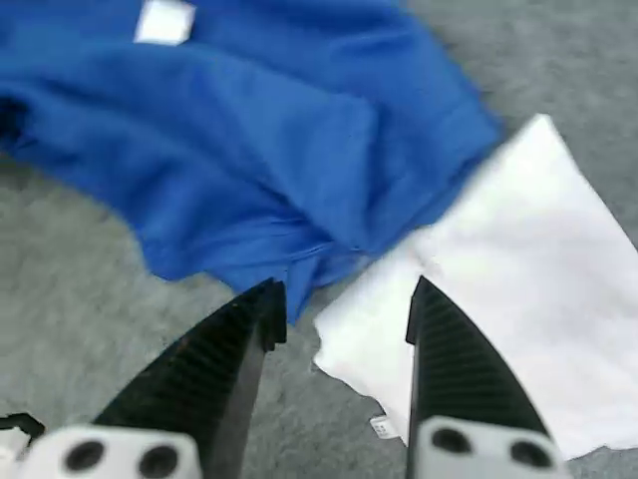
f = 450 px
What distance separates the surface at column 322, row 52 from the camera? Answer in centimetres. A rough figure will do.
18 cm
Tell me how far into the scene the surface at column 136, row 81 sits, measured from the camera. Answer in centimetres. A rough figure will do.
18 cm
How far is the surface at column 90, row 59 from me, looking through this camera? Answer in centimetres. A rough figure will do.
17 cm
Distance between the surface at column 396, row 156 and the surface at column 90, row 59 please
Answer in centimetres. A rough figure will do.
12 cm
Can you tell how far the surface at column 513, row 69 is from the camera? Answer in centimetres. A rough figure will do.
19 cm
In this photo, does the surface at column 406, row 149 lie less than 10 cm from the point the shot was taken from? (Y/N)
N
